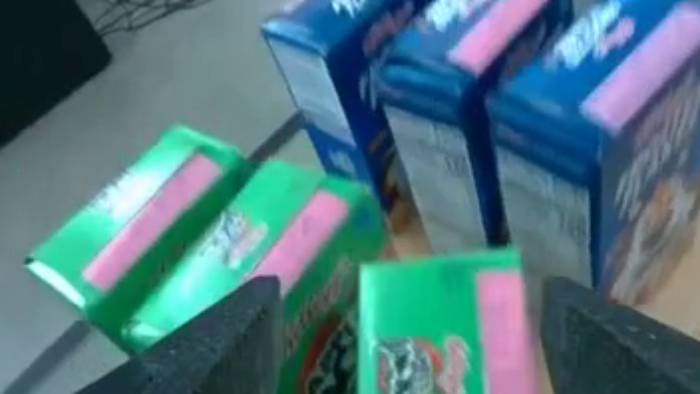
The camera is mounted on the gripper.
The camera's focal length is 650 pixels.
Along the camera's viewing axis, the spot at pixel (561, 2) is 235 mm out.
Of the spot at pixel (26, 297) and the spot at pixel (681, 205), the camera is farther from the spot at pixel (26, 297).
The straight-line distance between the spot at pixel (360, 28) and the spot at pixel (380, 122) is 45 mm.
